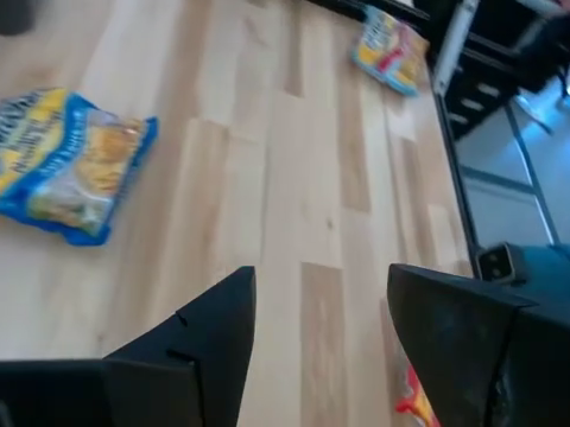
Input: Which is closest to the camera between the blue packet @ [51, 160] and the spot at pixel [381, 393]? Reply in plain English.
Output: Comparing how far the blue packet @ [51, 160] and the spot at pixel [381, 393] are from the camera, the nearer is the blue packet @ [51, 160].
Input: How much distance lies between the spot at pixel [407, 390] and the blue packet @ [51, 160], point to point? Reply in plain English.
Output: Taking depth into account, the spot at pixel [407, 390] and the blue packet @ [51, 160] are 0.373m apart.
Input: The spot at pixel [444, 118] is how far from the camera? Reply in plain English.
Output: From the lens, the spot at pixel [444, 118] is about 0.617m away.
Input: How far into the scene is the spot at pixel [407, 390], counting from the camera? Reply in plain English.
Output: The z-distance from the camera to the spot at pixel [407, 390] is 0.362m.
